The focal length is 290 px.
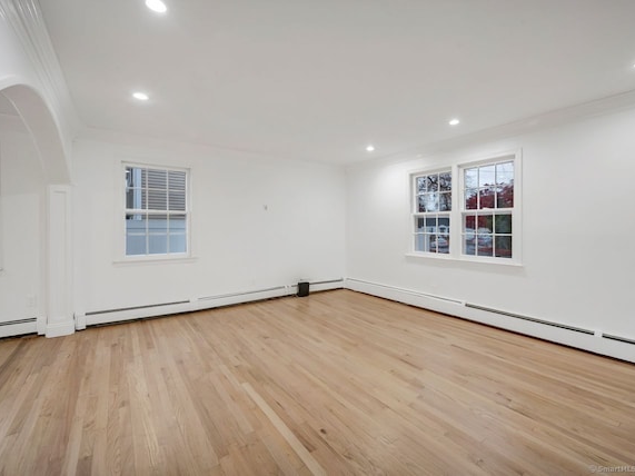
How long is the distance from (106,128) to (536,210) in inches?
227

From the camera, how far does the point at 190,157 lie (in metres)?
4.79

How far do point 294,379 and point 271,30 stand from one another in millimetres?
2782

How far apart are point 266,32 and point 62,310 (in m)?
4.09

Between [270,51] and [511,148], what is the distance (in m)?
3.29

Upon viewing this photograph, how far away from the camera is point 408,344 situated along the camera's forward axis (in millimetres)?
3434

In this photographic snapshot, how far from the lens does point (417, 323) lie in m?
4.17

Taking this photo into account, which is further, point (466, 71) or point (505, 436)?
point (466, 71)

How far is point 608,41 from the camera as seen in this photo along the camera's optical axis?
205 centimetres

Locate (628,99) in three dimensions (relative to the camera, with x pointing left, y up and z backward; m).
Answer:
(-3.14, 1.39, -2.86)

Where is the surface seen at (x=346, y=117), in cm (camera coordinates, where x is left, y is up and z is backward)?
(-36, 148, -359)

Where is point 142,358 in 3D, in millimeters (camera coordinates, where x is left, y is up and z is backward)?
(1825, -1266, -3149)

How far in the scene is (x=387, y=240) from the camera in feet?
18.3

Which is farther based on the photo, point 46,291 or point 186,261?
point 186,261

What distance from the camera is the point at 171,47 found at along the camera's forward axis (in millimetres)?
2233

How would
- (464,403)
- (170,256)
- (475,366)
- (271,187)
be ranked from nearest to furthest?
(464,403) < (475,366) < (170,256) < (271,187)

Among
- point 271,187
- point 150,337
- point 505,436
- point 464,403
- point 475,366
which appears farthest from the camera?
point 271,187

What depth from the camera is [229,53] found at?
2.31 m

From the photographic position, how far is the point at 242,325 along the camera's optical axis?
4162mm

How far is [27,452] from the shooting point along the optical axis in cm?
187

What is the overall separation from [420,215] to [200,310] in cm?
405

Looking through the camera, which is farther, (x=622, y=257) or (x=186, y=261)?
(x=186, y=261)

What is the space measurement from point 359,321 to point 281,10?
3.69 meters
